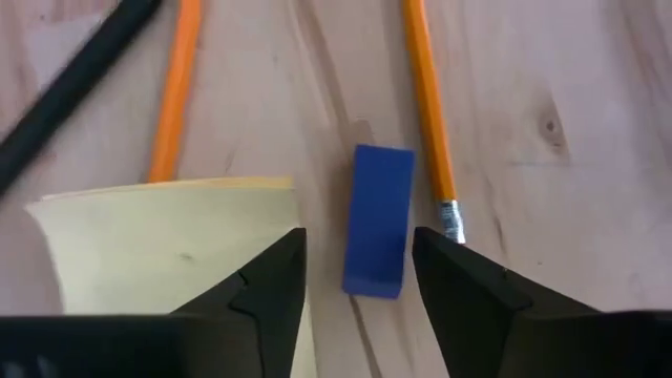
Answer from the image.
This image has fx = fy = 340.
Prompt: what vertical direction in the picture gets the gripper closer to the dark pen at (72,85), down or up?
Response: up

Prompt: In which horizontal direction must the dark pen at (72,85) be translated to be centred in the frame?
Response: right

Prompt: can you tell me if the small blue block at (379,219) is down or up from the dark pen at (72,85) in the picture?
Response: down

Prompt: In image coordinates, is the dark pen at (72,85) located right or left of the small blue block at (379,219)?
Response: left

